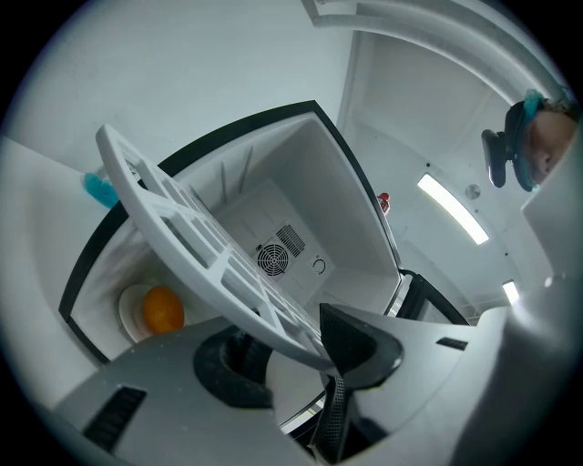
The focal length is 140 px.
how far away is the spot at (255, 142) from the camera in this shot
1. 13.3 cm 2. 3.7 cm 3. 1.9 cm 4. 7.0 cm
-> 1.
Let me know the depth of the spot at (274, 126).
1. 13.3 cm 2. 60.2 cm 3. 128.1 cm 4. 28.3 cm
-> 1.
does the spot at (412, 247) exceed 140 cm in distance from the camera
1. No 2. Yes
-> 2.
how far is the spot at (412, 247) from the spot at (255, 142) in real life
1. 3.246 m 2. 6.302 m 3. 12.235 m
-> 1.
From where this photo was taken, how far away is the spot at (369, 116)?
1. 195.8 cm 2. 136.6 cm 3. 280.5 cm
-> 2.
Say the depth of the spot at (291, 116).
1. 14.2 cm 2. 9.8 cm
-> 1.
